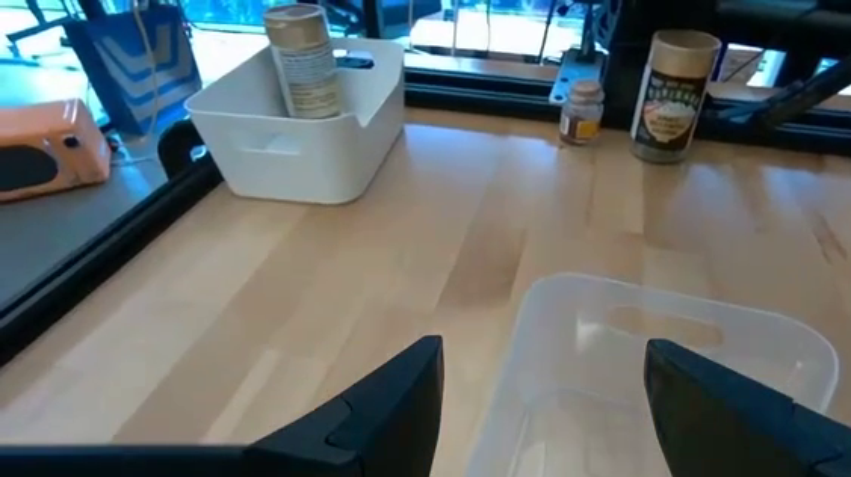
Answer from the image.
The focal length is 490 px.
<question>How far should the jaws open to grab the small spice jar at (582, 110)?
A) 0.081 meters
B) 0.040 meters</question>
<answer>B</answer>
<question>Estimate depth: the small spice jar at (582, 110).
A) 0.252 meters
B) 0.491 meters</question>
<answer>B</answer>
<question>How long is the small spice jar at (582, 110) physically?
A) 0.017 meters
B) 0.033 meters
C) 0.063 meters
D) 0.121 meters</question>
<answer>C</answer>
